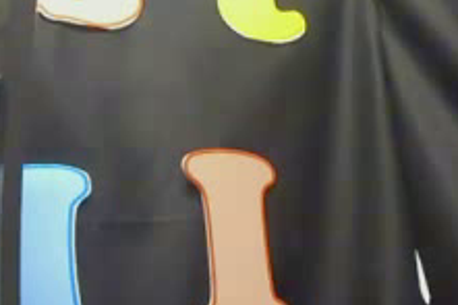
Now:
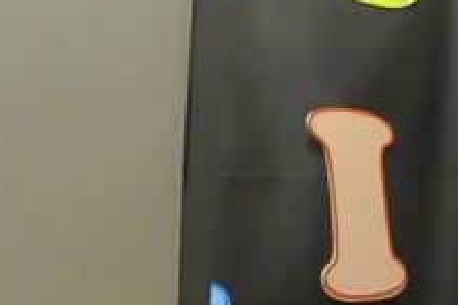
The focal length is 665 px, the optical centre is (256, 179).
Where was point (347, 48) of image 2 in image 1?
[229, 86]
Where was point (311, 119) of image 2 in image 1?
[188, 161]
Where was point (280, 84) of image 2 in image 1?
[156, 124]
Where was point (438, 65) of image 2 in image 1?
[325, 101]
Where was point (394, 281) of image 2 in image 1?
out of view
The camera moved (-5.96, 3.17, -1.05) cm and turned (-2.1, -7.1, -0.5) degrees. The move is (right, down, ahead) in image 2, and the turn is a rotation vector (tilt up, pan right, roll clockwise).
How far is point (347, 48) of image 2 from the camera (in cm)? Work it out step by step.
Match in image 1: (229, 86)
Lens distortion: too large to triangulate
Depth ~ 101.8 cm
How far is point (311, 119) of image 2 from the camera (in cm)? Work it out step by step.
Match in image 1: (188, 161)
Lens distortion: too large to triangulate
Depth ~ 95.7 cm
